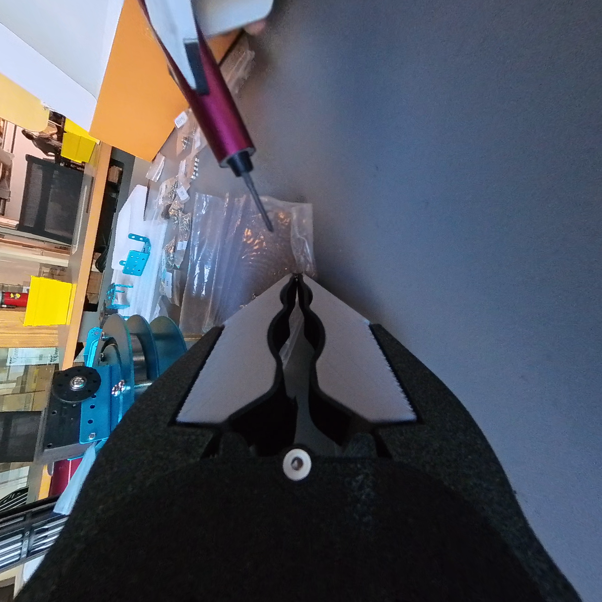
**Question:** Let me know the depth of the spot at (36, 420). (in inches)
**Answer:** 70.5 in

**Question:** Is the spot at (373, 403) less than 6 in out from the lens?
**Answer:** yes

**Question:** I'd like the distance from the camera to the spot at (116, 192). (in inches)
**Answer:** 43.3 in

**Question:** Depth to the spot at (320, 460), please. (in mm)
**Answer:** 52 mm

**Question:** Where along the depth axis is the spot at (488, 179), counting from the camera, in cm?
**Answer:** 9.5 cm

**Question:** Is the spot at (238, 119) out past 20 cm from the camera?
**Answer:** no

